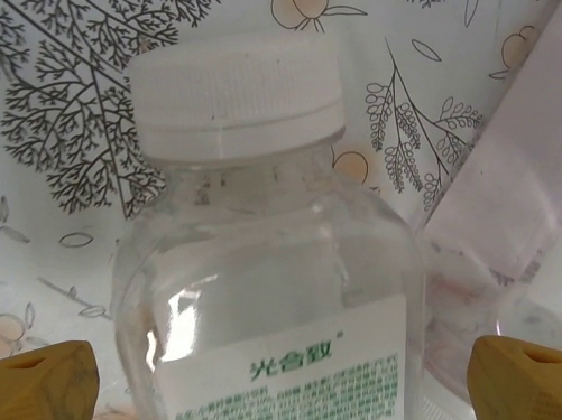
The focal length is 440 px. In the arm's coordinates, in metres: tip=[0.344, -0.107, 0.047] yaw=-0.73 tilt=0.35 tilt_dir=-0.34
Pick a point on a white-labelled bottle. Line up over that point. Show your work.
White-labelled bottle: pixel (266, 297)
Spot straight below the gripper: (282, 360)
Error right in the picture ≈ -0.005 m
Error up in the picture ≈ 0.019 m
Picture right, in the arm's axes = (cos(yaw), sin(yaw)) = (cos(-0.73), sin(-0.73)) = (0.745, -0.667)
Picture up, in the arm's axes = (-sin(yaw), cos(yaw)) = (0.667, 0.745)
Move = error right × picture right + error up × picture up = -0.005 × (0.745, -0.667) + 0.019 × (0.667, 0.745) = (0.009, 0.017) m
New position = tip + move = (0.344, -0.107) + (0.009, 0.017) = (0.353, -0.090) m
Length of the move = √(0.009² + 0.017²) = 0.019 m
Lined up to begin with (within 0.02 m)? 0.019 < 0.02, so yes
